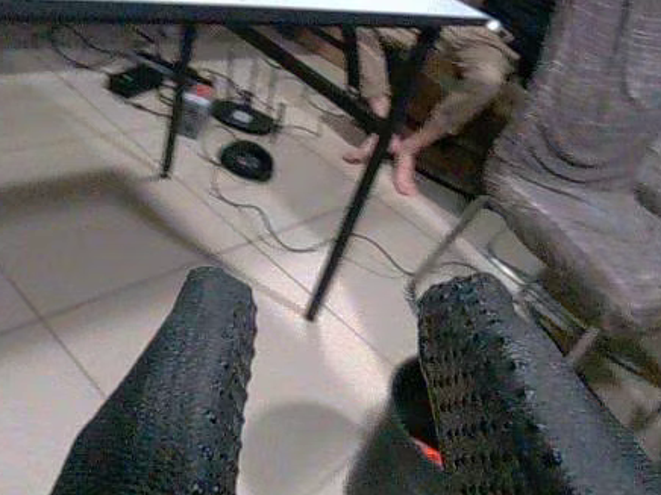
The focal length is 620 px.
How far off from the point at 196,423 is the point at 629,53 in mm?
1326

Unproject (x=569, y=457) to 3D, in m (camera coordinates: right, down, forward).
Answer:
(0.024, 0.021, 0.062)

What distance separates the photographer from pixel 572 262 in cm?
105.2

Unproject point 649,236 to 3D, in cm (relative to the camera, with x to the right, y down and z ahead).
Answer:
(60.1, -2.0, 118.6)

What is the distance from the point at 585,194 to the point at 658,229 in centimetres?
15.0

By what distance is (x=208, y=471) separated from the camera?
6.2 centimetres

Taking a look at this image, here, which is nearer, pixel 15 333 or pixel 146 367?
pixel 146 367

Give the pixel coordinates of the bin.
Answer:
(407, 482)

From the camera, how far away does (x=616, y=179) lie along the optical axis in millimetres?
1308

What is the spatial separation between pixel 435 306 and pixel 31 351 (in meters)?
1.048

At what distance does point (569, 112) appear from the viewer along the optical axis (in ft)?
3.904

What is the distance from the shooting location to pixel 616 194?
51.80 inches

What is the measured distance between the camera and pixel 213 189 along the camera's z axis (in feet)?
5.074

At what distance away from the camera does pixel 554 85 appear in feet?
3.782

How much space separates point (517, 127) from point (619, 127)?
0.231 meters

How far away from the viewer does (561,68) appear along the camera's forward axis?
1143 mm

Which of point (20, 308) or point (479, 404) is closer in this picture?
point (479, 404)

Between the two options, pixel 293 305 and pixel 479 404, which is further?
pixel 293 305
